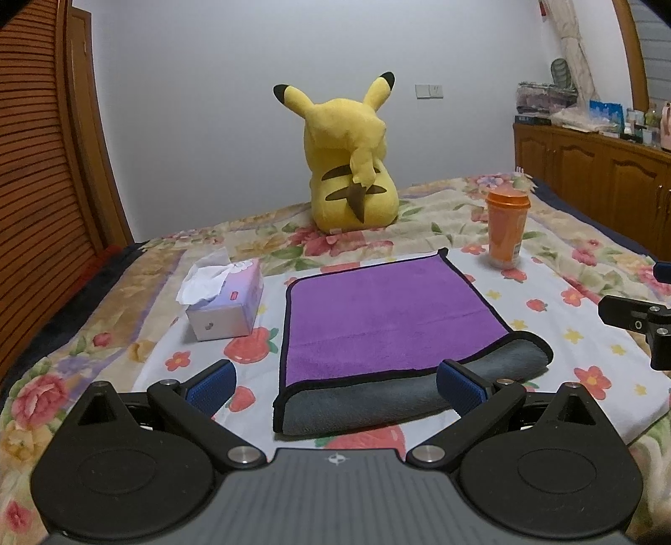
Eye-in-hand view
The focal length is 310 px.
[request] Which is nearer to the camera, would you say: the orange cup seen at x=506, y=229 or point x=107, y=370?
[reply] point x=107, y=370
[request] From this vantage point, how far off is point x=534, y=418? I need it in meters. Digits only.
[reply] 0.083
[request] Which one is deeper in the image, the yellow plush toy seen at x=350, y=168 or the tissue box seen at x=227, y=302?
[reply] yellow plush toy
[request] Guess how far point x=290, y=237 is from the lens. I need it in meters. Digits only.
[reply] 0.837
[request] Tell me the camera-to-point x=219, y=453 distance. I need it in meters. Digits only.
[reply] 0.059
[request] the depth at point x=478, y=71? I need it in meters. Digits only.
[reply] 1.412
